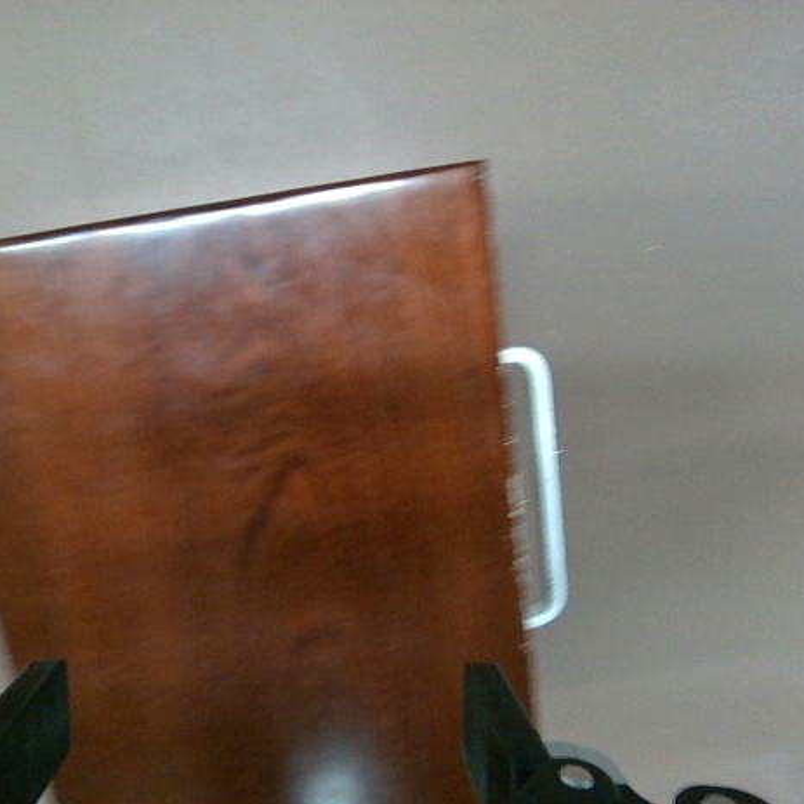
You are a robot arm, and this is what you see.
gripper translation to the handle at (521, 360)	170 millimeters to the right / 80 millimeters up / 353 millimeters forward
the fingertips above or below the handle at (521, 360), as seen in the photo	below
